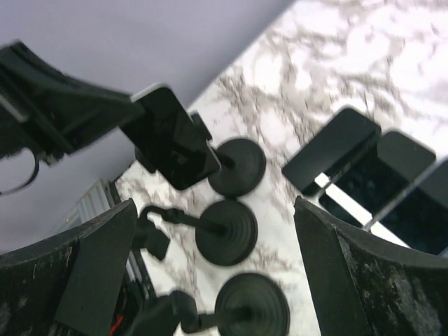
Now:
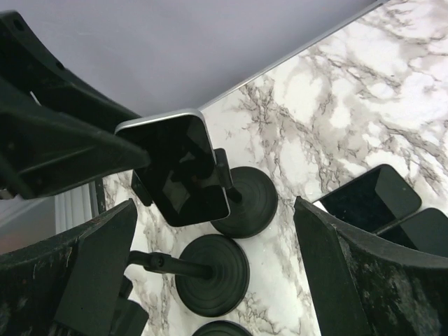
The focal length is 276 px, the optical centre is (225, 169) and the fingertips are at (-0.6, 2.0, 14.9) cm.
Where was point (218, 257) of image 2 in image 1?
[227, 216]
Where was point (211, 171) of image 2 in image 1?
[194, 133]
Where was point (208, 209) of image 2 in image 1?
[203, 168]
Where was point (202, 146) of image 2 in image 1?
[180, 113]
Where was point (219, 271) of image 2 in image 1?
[230, 227]
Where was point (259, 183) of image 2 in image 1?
[246, 148]
